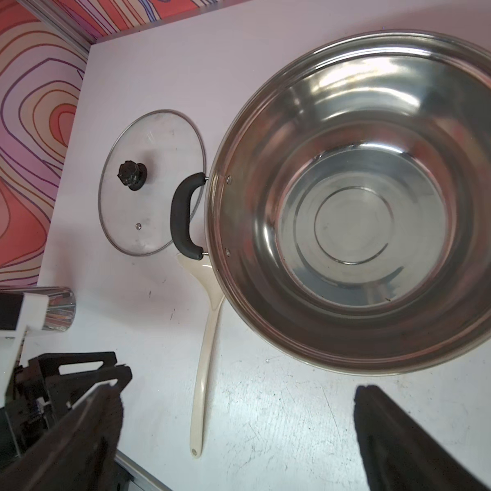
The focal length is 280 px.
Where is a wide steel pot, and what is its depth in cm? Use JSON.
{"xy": [388, 186], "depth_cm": 31.8}
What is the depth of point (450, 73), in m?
0.21
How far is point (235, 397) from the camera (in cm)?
36.5
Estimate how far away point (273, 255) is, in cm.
34.1
